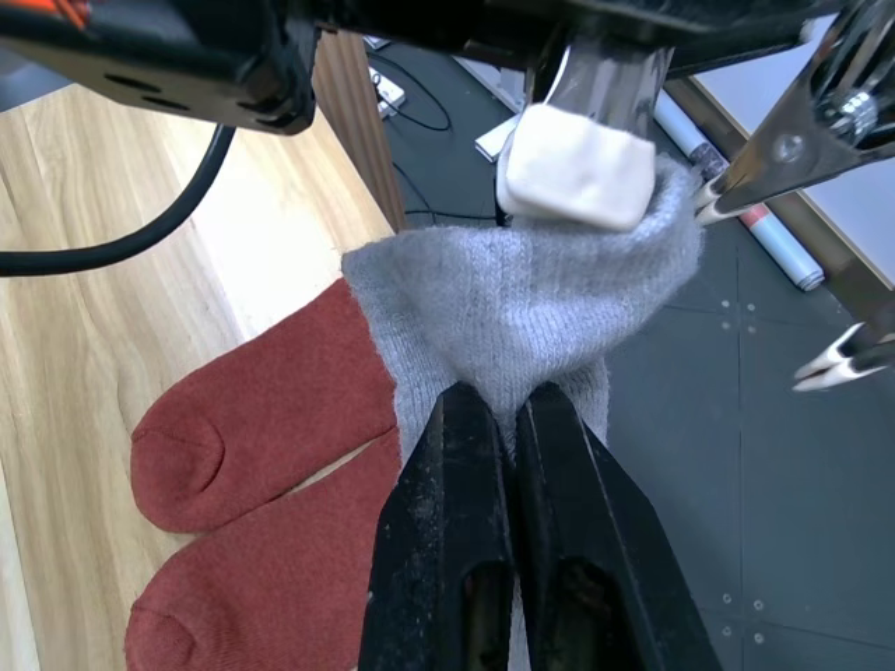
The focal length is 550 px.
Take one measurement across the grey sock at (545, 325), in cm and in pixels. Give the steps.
Physical span ≈ 5.3 cm
Edge pixels: (389, 373), (685, 283)
Apparent span = √((685 - 389)² + (373 - 283)²) = 309 px
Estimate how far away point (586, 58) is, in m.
0.07
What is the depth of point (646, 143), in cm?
7.2
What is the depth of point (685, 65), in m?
0.07
